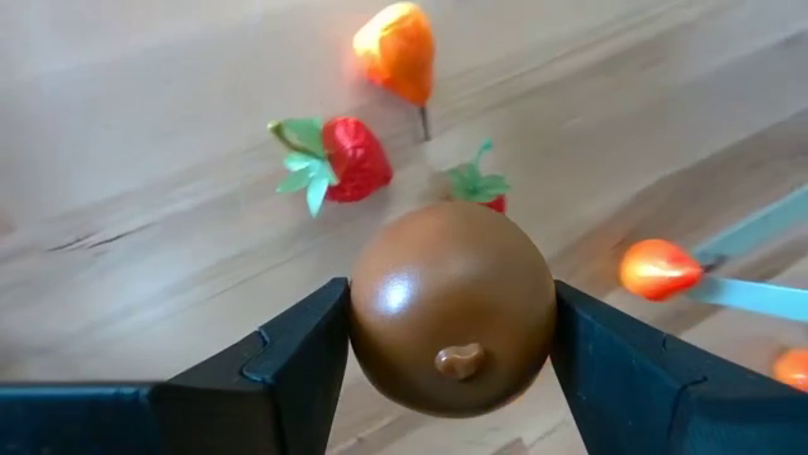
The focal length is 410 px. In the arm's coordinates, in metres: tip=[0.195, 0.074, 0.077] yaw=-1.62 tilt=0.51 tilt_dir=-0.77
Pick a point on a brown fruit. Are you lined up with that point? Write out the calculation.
Brown fruit: pixel (452, 290)
Going straight down, the gripper lands at: (444, 302)
Offset right in the image ≈ -0.010 m
Offset up in the image ≈ 0.006 m
Image right, in the arm's axes = (cos(yaw), sin(yaw)) = (cos(-1.62), sin(-1.62)) = (-0.049, -0.999)
Image up, in the arm's axes = (-sin(yaw), cos(yaw)) = (0.999, -0.049)
Move = offset right * image right + offset up * image up = -0.010 * (-0.049, -0.999) + 0.006 * (0.999, -0.049) = (0.006, 0.010) m
Goal = tip + move = (0.195, 0.074) + (0.006, 0.010) = (0.201, 0.084) m
Length of the move = sqrt(0.006^2 + 0.010^2) = 0.012 m
Lined up (within 0.02 m)? 0.012 < 0.02, so yes
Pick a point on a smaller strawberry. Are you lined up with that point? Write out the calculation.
Smaller strawberry: pixel (477, 188)
Going straight down, the gripper lands at: (444, 302)
Offset right in the image ≈ 0.041 m
Offset up in the image ≈ 0.039 m
Image right, in the arm's axes = (cos(yaw), sin(yaw)) = (cos(-1.62), sin(-1.62)) = (-0.049, -0.999)
Image up, in the arm's axes = (-sin(yaw), cos(yaw)) = (0.999, -0.049)
Move = offset right * image right + offset up * image up = 0.041 * (-0.049, -0.999) + 0.039 * (0.999, -0.049) = (0.037, -0.043) m
Goal = tip + move = (0.195, 0.074) + (0.037, -0.043) = (0.232, 0.031) m
Length of the move = sqrt(0.037^2 + (-0.043)^2) = 0.057 m
Lined up (within 0.02 m)? 0.057 >= 0.02, so no
